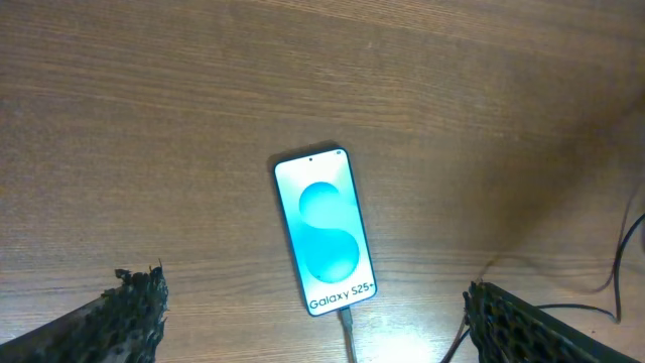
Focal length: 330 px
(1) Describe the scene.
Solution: A phone with its screen on lies on a brown wooden surface, with a cable plugged into its bottom end. Two dark gripper fingers reach in from the lower left and lower right. A black cable loops along the right side, and a soft shadow falls across the wood there.
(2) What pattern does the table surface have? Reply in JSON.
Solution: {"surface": "table", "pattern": "wood grain"}
(3) Tell me the distance from the camera to the spot at pixel [623, 329]. Measure in m.
Solution: 0.45
(4) Check whether the distance from the camera to the spot at pixel [320, 201] exceeds 0.7 metres. True or false?
Solution: False
(5) Any idea how far the phone near [325, 232] is from the spot at pixel [528, 80] (m)?
Solution: 0.31
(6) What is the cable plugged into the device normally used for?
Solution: It is normally used for charging the device or transferring data.
